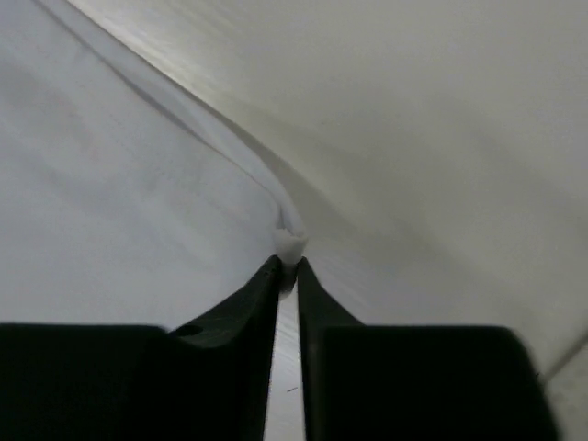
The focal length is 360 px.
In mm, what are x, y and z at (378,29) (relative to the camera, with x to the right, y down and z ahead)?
(39, -95, 180)

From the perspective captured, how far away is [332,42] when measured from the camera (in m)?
0.179

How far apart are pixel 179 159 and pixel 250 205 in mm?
43

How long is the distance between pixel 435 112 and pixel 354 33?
0.198 feet

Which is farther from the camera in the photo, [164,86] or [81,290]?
[81,290]

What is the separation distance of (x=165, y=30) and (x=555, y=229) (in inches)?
9.83

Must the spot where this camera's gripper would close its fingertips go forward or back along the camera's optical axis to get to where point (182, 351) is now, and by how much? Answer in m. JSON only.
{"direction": "back", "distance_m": 0.107}

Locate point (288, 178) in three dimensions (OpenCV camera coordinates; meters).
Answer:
(-0.007, -0.021, 0.194)

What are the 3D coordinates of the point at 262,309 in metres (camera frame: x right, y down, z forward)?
(-0.011, 0.025, 0.099)

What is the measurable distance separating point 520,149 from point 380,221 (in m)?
0.092

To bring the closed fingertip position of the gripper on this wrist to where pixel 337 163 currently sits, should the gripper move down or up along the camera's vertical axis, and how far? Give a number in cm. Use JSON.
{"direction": "up", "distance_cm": 4.8}

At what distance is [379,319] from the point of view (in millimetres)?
226

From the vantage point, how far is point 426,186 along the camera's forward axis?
20.5cm

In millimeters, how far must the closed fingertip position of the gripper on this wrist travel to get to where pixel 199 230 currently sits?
67

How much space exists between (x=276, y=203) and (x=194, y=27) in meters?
0.093

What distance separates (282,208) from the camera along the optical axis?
0.638ft

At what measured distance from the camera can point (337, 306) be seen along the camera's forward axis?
9.4 cm

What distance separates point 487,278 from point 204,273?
17.5 cm

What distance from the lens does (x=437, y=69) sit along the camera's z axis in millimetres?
189

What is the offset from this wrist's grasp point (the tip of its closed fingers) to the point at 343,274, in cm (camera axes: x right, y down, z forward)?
(3.0, 1.4, 6.4)

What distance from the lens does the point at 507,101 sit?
19.9cm

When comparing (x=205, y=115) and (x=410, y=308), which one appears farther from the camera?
(x=410, y=308)

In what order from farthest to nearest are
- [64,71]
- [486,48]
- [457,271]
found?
[457,271]
[486,48]
[64,71]

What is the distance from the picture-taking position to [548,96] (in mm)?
201

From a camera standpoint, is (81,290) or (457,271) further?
(457,271)

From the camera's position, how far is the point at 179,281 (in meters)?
0.199

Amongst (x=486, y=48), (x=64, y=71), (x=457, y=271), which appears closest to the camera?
(x=64, y=71)
